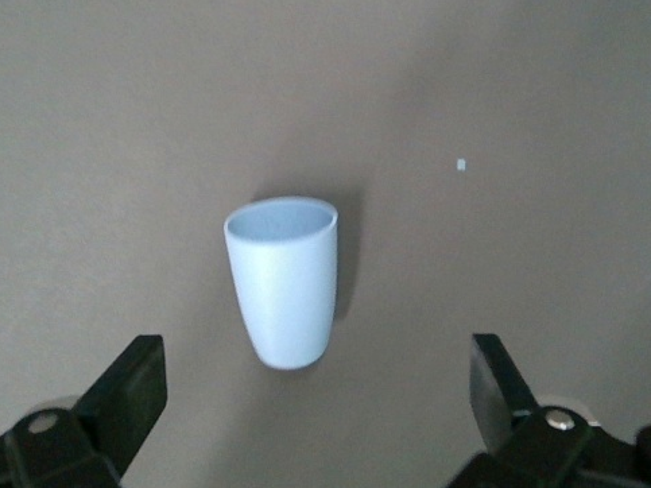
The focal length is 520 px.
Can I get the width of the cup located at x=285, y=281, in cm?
I'd say 7.2 cm.
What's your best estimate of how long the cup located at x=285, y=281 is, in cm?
Roughly 13.0 cm at its longest.
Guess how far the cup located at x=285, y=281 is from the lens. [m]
0.349 m.
